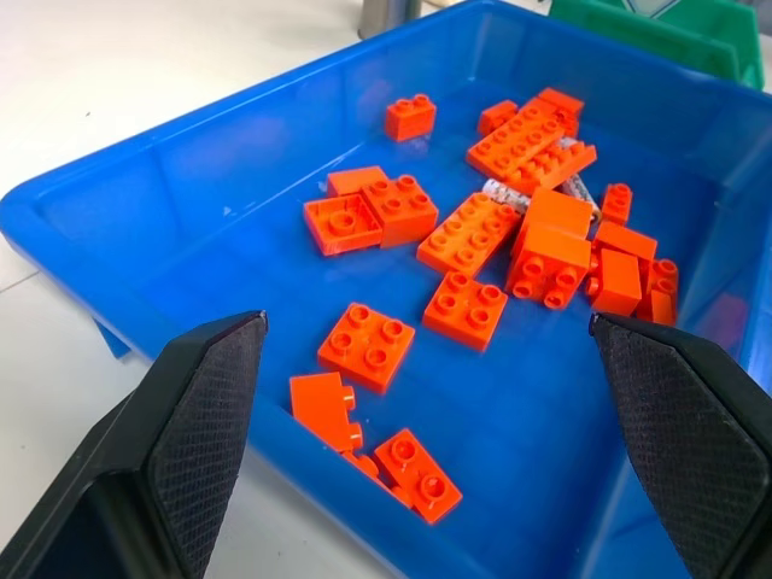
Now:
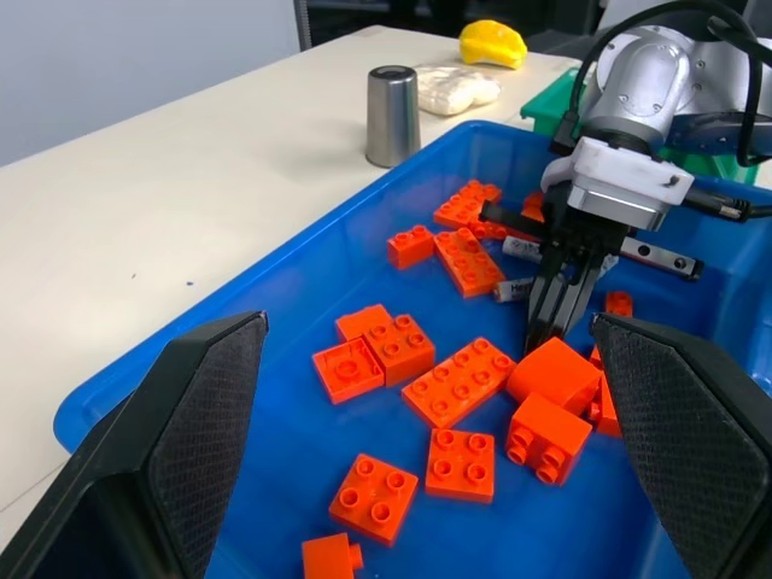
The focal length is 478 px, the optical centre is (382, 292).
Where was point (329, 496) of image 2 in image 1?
[319, 341]
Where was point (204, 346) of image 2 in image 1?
on the gripper
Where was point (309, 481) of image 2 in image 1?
[295, 328]
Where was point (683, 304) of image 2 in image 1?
[680, 206]
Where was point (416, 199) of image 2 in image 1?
[420, 68]
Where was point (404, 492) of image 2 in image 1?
[401, 340]
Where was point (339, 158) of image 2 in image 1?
[329, 31]
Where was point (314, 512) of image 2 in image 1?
[301, 356]
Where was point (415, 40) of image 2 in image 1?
out of view
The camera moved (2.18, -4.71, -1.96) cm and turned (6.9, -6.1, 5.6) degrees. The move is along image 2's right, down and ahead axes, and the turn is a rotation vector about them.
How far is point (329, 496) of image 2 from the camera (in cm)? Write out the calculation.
In image 1: (319, 341)
Lens distortion: small
With the camera's turn undone = (319, 341) rotated by (-6.9, 6.1, -5.6) degrees = (377, 403)
Shift in y = 403 - 496 = -93 px
Pixels from centre = 403 - 292 = 111 px
Depth = (focal length × move down - pixels from centre × move ahead) / shift = (478 × (-4.71) - 111 × (-1.96)) / (-93) = (-2251.38 - (-217.56)) / (-93) = -2033.82 / (-93) = 21.9 cm
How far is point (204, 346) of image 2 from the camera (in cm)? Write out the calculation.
In image 1: it moves with the camera, so can't triangulate
Depth ≈ 7.5 cm
